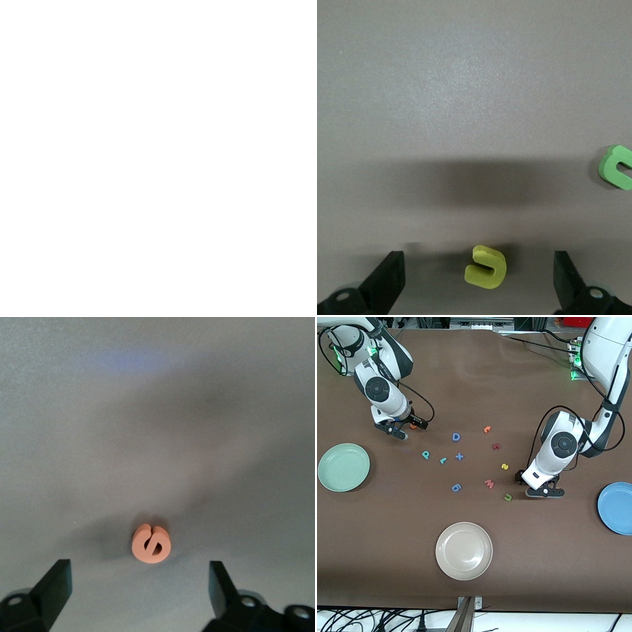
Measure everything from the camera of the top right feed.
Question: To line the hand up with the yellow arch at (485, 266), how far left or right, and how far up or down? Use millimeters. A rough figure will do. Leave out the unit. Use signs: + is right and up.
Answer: (4, -8)

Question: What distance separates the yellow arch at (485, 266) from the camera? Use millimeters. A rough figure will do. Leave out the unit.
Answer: 166

